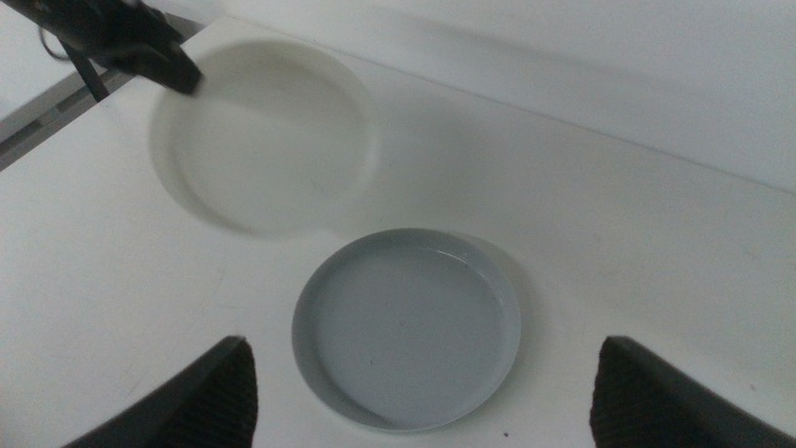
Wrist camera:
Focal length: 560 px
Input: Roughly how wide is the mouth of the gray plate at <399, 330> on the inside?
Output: 18 centimeters
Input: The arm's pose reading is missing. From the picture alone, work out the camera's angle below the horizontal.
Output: 50°
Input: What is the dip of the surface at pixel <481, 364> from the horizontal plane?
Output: 1°
